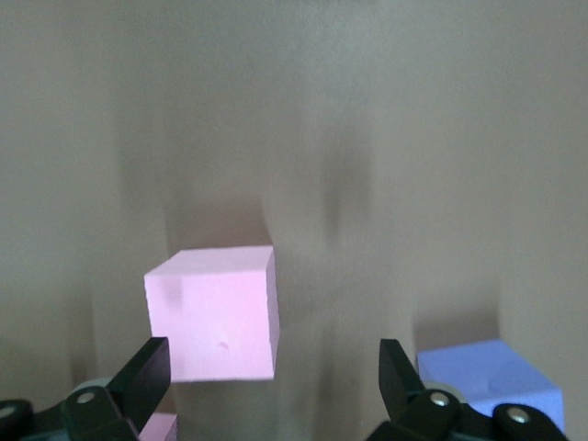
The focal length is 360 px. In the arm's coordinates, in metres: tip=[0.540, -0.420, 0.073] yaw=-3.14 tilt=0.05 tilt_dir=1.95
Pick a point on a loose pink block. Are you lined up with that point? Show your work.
Loose pink block: pixel (213, 313)
Spot straight below the gripper: (277, 328)
Gap right in the picture ≈ -0.032 m
Gap up in the picture ≈ 0.014 m
Picture right, in the arm's axes = (cos(yaw), sin(yaw)) = (cos(-3.14), sin(-3.14)) = (-1.000, -0.002)
Picture up, in the arm's axes = (-sin(yaw), cos(yaw)) = (0.002, -1.000)
Move = gap right * picture right + gap up * picture up = -0.032 * (-1.000, -0.002) + 0.014 * (0.002, -1.000) = (0.032, -0.014) m
Goal = tip + move = (0.540, -0.420) + (0.032, -0.014) = (0.572, -0.434) m
Length of the move = sqrt(0.032^2 + (-0.014)^2) = 0.035 m
Lined up (within 0.02 m)? 0.035 >= 0.02, so no
